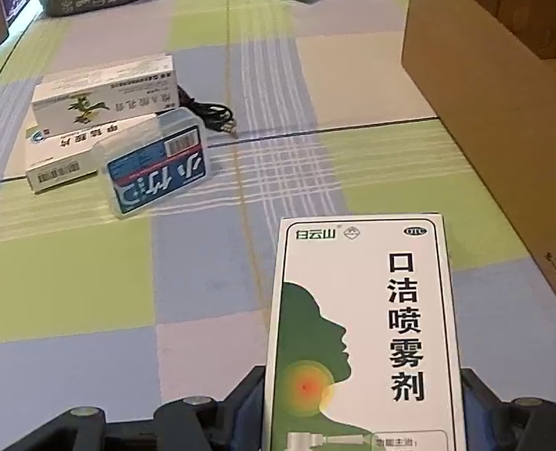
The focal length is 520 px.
Find a cardboard box and give the pixel.

x=520, y=138

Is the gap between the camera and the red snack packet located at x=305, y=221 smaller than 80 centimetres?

red snack packet not found

